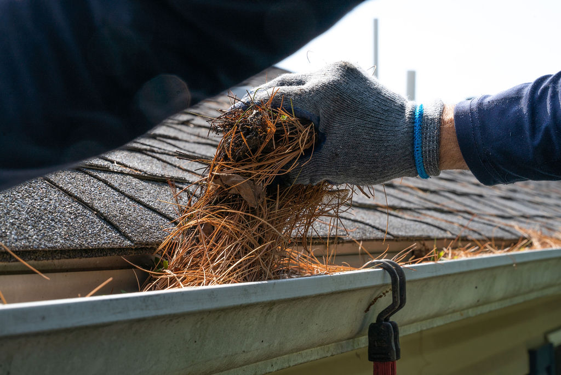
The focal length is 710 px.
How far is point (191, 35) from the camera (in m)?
0.509
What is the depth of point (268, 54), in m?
0.529
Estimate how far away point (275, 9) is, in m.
0.509
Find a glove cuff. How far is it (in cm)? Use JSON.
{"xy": [427, 138], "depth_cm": 71.1}
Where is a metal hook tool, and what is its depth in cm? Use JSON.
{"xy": [382, 323], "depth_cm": 72.8}
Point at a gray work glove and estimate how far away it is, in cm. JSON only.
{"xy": [357, 125], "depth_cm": 71.4}
